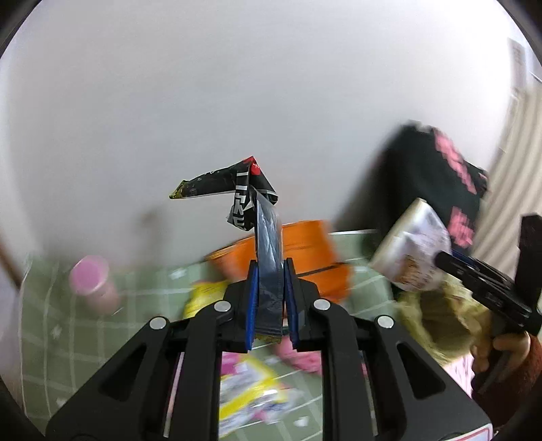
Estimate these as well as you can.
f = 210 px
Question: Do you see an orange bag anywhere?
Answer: yes

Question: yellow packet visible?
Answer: yes

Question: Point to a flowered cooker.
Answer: flowered cooker not visible

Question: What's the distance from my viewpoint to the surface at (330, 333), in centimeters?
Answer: 6.1cm

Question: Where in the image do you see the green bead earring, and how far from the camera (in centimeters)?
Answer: green bead earring not found

